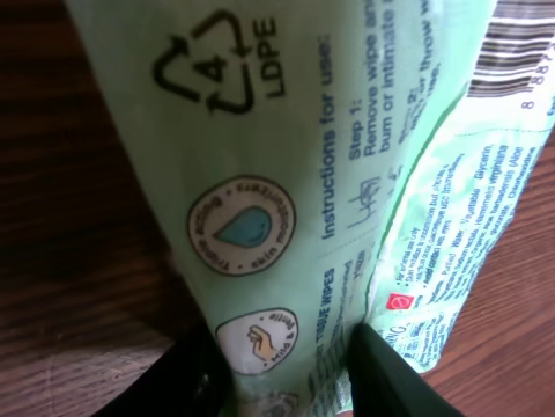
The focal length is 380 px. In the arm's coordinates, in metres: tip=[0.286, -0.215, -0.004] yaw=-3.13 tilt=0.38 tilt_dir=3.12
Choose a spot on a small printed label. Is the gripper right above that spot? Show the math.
Small printed label: at (242, 213)
Spot straight below the gripper: (277, 342)
Gap right in the image ≈ -0.012 m
Gap up in the image ≈ 0.043 m
Image right, in the arm's axes = (cos(yaw), sin(yaw)) = (cos(-3.13), sin(-3.13)) = (-1.000, -0.012)
Image up, in the arm's axes = (-sin(yaw), cos(yaw)) = (0.012, -1.000)
Move = gap right * image right + gap up * image up = -0.012 * (-1.000, -0.012) + 0.043 * (0.012, -1.000) = (0.013, -0.043) m
Goal = tip + move = (0.286, -0.215) + (0.013, -0.043) = (0.299, -0.258) m
Length of the move = sqrt(0.013^2 + (-0.043)^2) = 0.045 m
Lined up (within 0.02 m)? 0.045 >= 0.02, so no
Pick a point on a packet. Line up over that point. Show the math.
Packet: at (317, 131)
Spot straight below the gripper: (277, 342)
Gap right in the image ≈ 0.002 m
Gap up in the image ≈ 0.057 m
Image right, in the arm's axes = (cos(yaw), sin(yaw)) = (cos(-3.13), sin(-3.13)) = (-1.000, -0.012)
Image up, in the arm's axes = (-sin(yaw), cos(yaw)) = (0.012, -1.000)
Move = gap right * image right + gap up * image up = 0.002 * (-1.000, -0.012) + 0.057 * (0.012, -1.000) = (-0.001, -0.057) m
Goal = tip + move = (0.286, -0.215) + (-0.001, -0.057) = (0.285, -0.272) m
Length of the move = sqrt((-0.001)^2 + (-0.057)^2) = 0.057 m
Already lined up (within 0.02 m)? 0.057 >= 0.02, so no
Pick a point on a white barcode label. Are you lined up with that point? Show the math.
White barcode label: at (525, 21)
Spot straight below the gripper: (277, 342)
Gap right in the image ≈ 0.054 m
Gap up in the image ≈ 0.073 m
Image right, in the arm's axes = (cos(yaw), sin(yaw)) = (cos(-3.13), sin(-3.13)) = (-1.000, -0.012)
Image up, in the arm's axes = (-sin(yaw), cos(yaw)) = (0.012, -1.000)
Move = gap right * image right + gap up * image up = 0.054 * (-1.000, -0.012) + 0.073 * (0.012, -1.000) = (-0.053, -0.074) m
Goal = tip + move = (0.286, -0.215) + (-0.053, -0.074) = (0.233, -0.289) m
Length of the move = sqrt((-0.053)^2 + (-0.074)^2) = 0.091 m
Lined up (within 0.02 m)? 0.091 >= 0.02, so no
